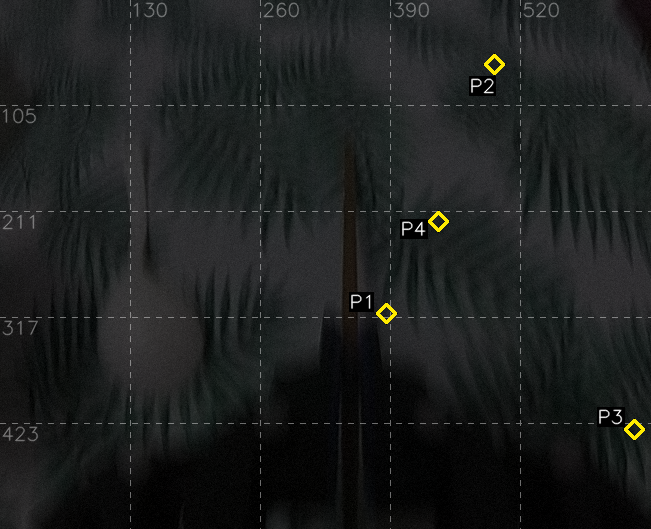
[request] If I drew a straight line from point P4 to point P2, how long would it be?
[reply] Roughly 0.16m.
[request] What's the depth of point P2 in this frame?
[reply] It's roughly 0.29m from the lens.
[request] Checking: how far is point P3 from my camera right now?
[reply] Depth: 0.15m.
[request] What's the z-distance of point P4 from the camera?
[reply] It's about 0.22m away.
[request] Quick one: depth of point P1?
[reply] Somewhere near 0.20m.
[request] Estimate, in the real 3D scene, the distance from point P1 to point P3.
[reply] roughly 0.13m
